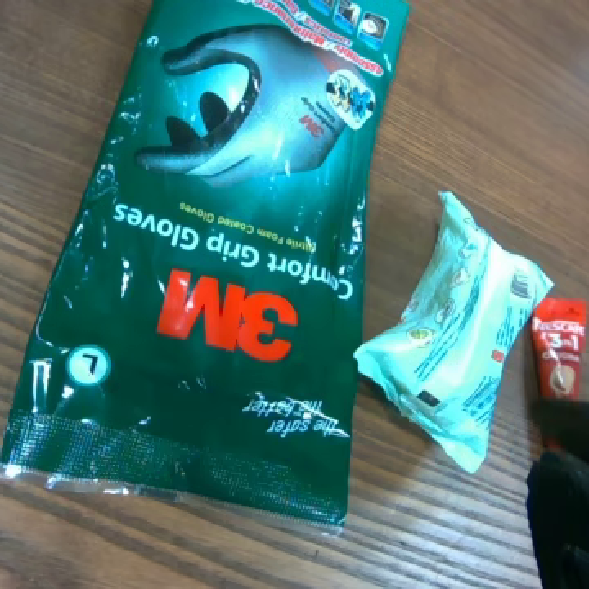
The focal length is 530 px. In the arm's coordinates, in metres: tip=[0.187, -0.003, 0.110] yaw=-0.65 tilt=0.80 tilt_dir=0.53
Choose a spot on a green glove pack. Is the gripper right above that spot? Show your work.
Green glove pack: pixel (184, 401)
Spot straight below the gripper: (133, 459)
Error right in the picture ≈ 0.017 m
Error up in the picture ≈ 0.022 m
Picture right, in the arm's axes = (cos(yaw), sin(yaw)) = (cos(-0.65), sin(-0.65)) = (0.796, -0.605)
Picture up, in the arm's axes = (-sin(yaw), cos(yaw)) = (0.605, 0.796)
Move = error right · picture right + error up · picture up = 0.017 · (0.796, -0.605) + 0.022 · (0.605, 0.796) = (0.027, 0.007) m
Target = tip + move = (0.187, -0.003) + (0.027, 0.007) = (0.214, 0.004) m
Length of the move = √(0.027² + 0.007²) = 0.028 m
Lined up (within 0.02 m)? 0.028 ≥ 0.02, so no
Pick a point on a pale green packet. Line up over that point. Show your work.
Pale green packet: pixel (436, 359)
Spot straight below the gripper: (133, 459)
Error right in the picture ≈ 0.130 m
Error up in the picture ≈ 0.045 m
Picture right, in the arm's axes = (cos(yaw), sin(yaw)) = (cos(-0.65), sin(-0.65)) = (0.796, -0.605)
Picture up, in the arm's axes = (-sin(yaw), cos(yaw)) = (0.605, 0.796)
Move = error right · picture right + error up · picture up = 0.130 · (0.796, -0.605) + 0.045 · (0.605, 0.796) = (0.131, -0.043) m
Target = tip + move = (0.187, -0.003) + (0.131, -0.043) = (0.318, -0.046) m
Length of the move = √(0.131² + (-0.043)²) = 0.138 m
Already lined up (within 0.02 m)? 0.138 ≥ 0.02, so no
